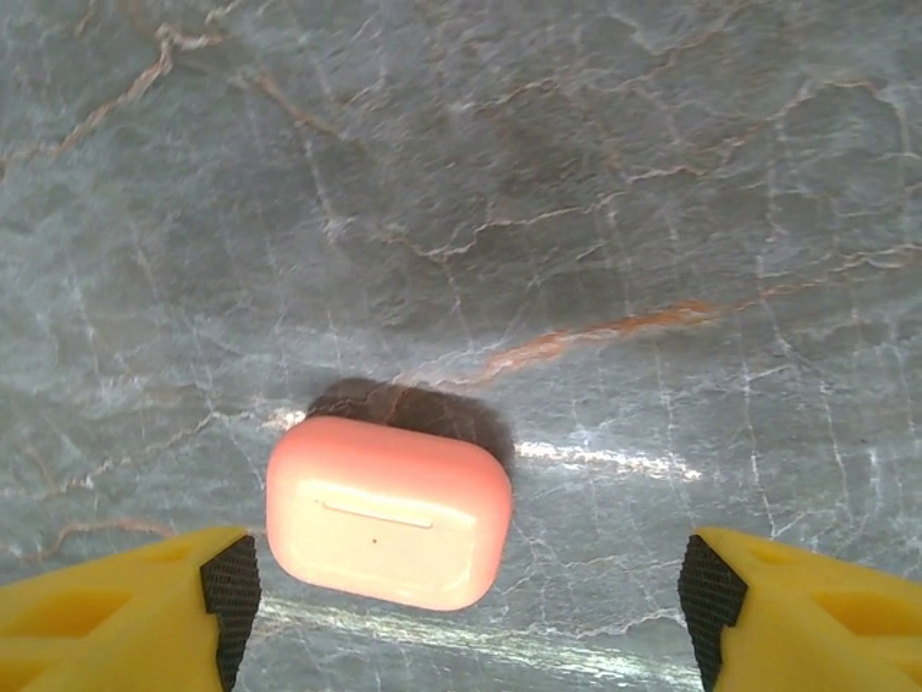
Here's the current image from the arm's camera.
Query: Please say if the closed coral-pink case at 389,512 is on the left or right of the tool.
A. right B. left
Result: B
